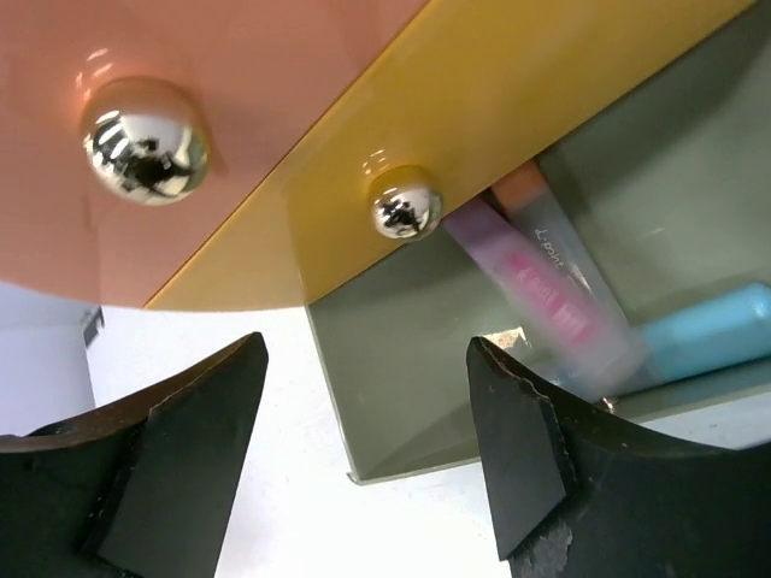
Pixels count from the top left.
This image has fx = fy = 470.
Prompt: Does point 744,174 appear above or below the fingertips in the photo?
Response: In the photo, point 744,174 is above the fingertips.

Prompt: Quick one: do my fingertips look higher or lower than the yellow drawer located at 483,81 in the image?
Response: The fingertips are lower in the image.

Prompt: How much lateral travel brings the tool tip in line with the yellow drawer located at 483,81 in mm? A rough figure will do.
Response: It comes to 29 mm right.

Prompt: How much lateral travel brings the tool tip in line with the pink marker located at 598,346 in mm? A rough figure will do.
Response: It comes to 94 mm right.

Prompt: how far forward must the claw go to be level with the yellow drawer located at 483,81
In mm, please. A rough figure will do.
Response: Roughly 27 mm.

